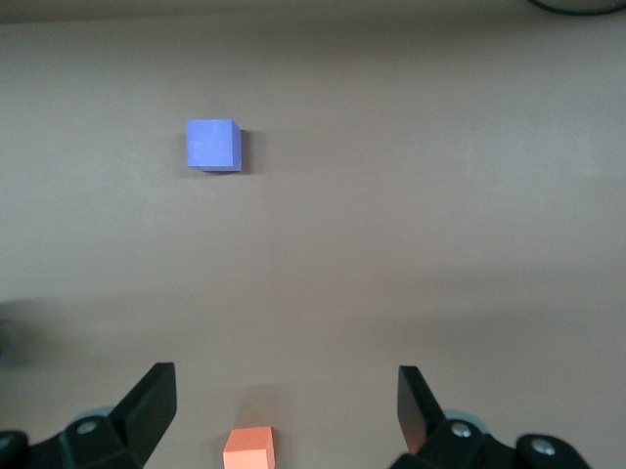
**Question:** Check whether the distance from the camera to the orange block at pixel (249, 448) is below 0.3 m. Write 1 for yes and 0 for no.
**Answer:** 0

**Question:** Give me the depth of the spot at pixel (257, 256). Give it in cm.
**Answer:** 56

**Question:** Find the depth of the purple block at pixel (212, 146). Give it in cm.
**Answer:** 48

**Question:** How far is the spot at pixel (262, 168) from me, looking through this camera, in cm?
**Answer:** 55

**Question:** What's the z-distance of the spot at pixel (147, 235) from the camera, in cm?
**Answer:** 55

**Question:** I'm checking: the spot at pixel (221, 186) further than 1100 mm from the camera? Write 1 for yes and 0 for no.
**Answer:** 0

